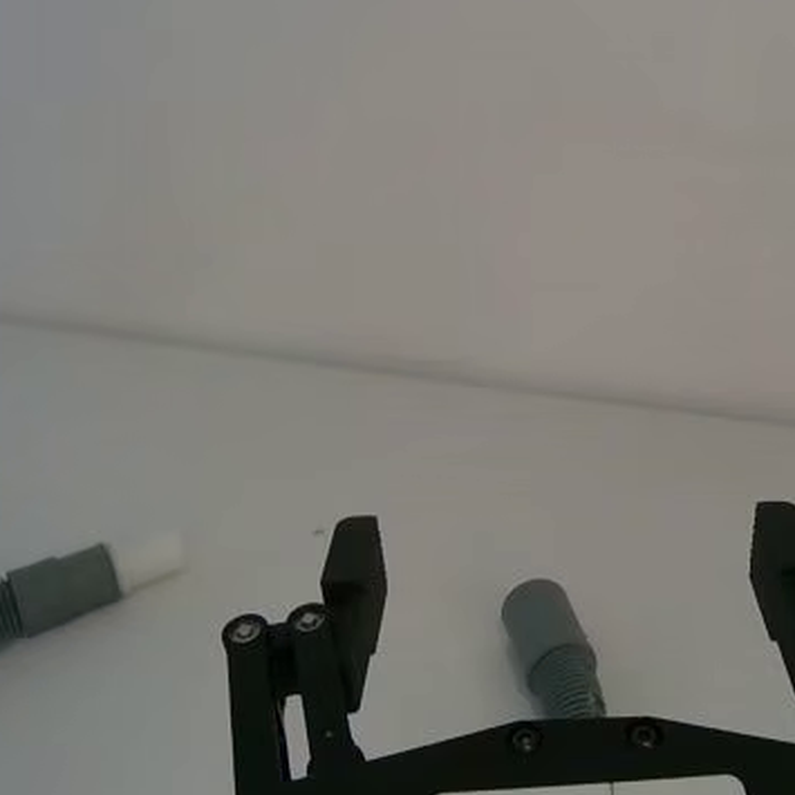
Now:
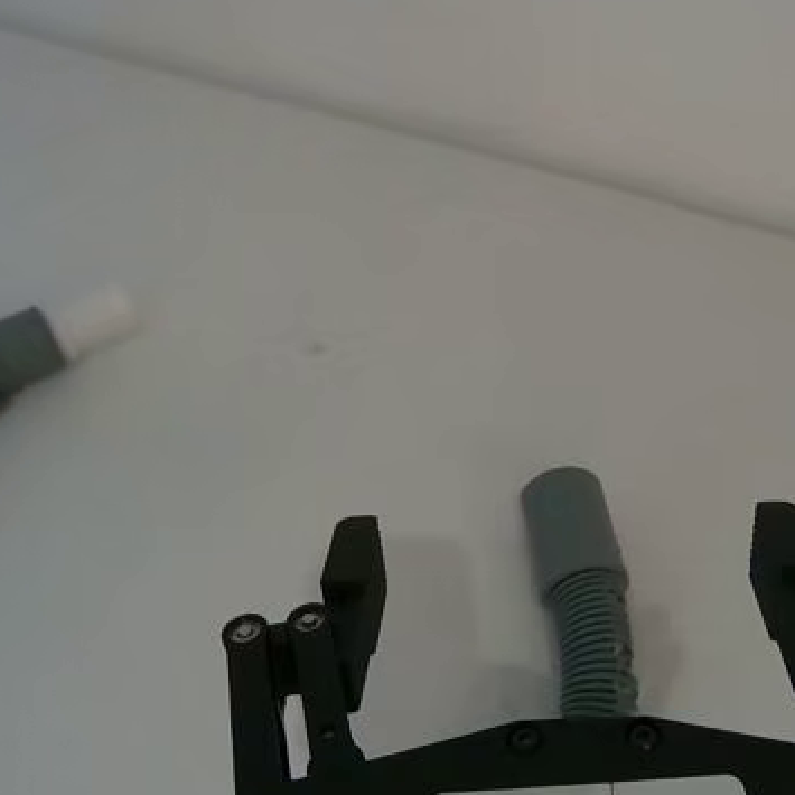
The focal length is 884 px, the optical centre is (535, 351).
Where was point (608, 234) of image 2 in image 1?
[551, 428]
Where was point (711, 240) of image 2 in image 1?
[636, 424]
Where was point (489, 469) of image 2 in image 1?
[472, 611]
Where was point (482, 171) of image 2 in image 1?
[443, 392]
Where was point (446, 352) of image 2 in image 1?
[427, 527]
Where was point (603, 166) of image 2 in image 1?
[542, 381]
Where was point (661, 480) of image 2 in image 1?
[618, 605]
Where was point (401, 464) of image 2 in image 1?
[398, 614]
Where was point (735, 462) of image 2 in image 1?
[678, 585]
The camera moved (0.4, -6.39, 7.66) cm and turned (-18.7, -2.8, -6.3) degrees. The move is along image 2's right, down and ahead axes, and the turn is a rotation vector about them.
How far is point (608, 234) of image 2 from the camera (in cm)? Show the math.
Same point in image 1: (551, 428)
Lens distortion: small
Without the rotation = (551, 428) rotated by (18.7, 2.8, 6.3) degrees = (603, 139)
Parallax in y = 139 - 234 = -95 px
Pixels from centre = 139 - 351 = -212 px
Depth = (focal length * move down - pixels from centre * move ahead) / parallax = (884 * (-6.39) - (-212) * 7.66) / (-95) = (-5648.76 - (-1623.92)) / (-95) = -4024.84 / (-95) = 42.4 cm
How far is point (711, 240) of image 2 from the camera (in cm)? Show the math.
Same point in image 1: (636, 424)
Lens distortion: small
Without the rotation = (636, 424) rotated by (18.7, 2.8, 6.3) degrees = (691, 145)
Parallax in y = 145 - 240 = -95 px
Pixels from centre = 145 - 351 = -206 px
Depth = (focal length * move down - pixels from centre * move ahead) / parallax = (884 * (-6.39) - (-206) * 7.66) / (-95) = (-5648.76 - (-1577.96)) / (-95) = -4070.8 / (-95) = 42.9 cm
